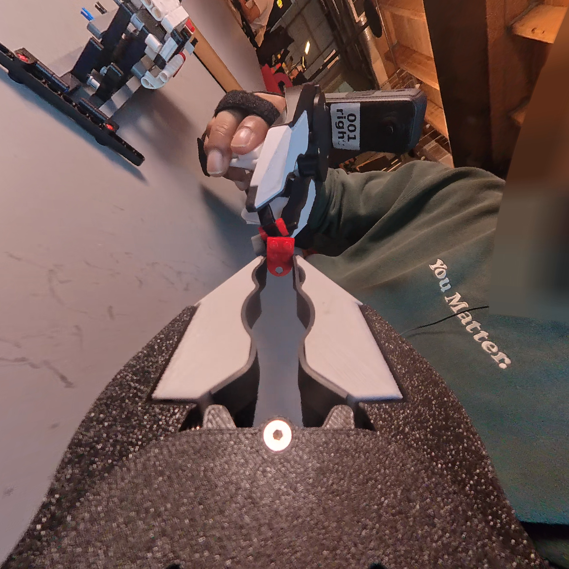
Prompt: Is the distance from the camera to the small red studded bracket at (279,255) greater than the distance to the half-built model at (123,58)?
Response: No

Prompt: distance the half-built model at (123,58) and the small red studded bracket at (279,255)
Tell me briefly.
Response: 23.1 centimeters

Prompt: camera to the surface at (346,144) longer than camera to the surface at (201,94)?
Response: No

Prompt: Going by depth from the camera, is the surface at (412,41) the nearer one relative to the surface at (49,421)?
Response: No

Prompt: In this picture, how far from the camera is the surface at (199,409)? Answer in a sentence.
Response: That's 6.2 centimeters.

Prompt: Is the surface at (354,193) more distant from the camera than 18 centimeters?
Response: Yes

Prompt: I want to know how far the surface at (484,107) is from the camera. Tell me briefly.
Response: Approximately 338.3 centimeters.

